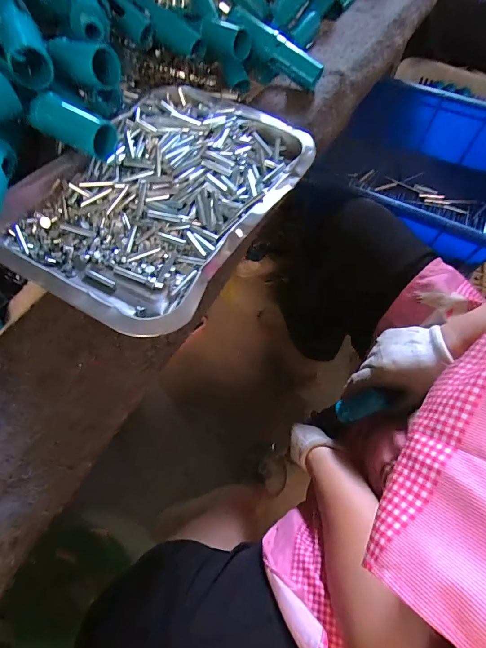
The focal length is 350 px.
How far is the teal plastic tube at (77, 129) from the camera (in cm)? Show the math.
Opposite edges: (30, 104), (116, 147)
True size: about 7.7 cm
Size in pixels = sqrt((116 - 30)^2 + (147 - 104)^2) = 96 px
Depth = focal length * true size / size in pixels = 350 * 7.7 / 96 = 28.1 cm
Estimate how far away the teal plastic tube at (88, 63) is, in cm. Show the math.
Opposite edges: (50, 56), (121, 68)
True size: about 6.1 cm
Size in pixels = sqrt((121 - 50)^2 + (68 - 56)^2) = 72 px
Depth = focal length * true size / size in pixels = 350 * 6.1 / 72 = 29.7 cm
